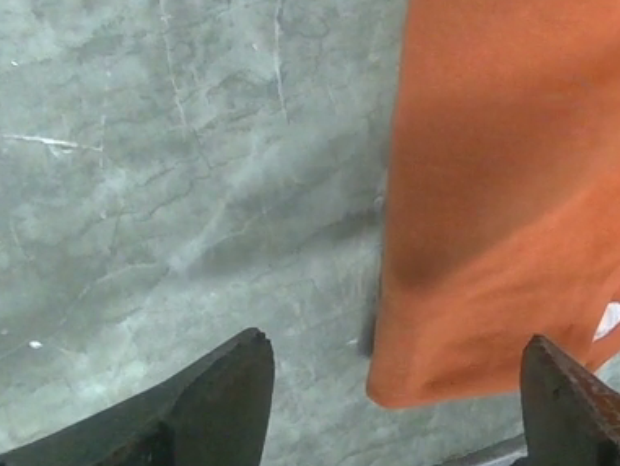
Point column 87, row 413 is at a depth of 7.6in.
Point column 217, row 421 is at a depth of 4.3in.
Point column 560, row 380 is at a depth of 4.1in.
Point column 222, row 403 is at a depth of 4.4in.
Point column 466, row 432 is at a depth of 8.7in.
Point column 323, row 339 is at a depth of 7.8in.
